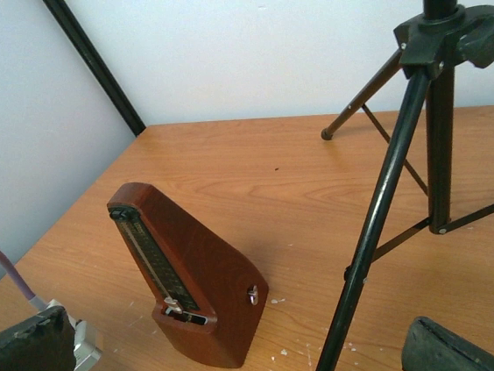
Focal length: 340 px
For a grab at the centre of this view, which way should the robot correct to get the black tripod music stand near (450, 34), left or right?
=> right
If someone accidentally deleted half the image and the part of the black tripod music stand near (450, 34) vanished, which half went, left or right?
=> right
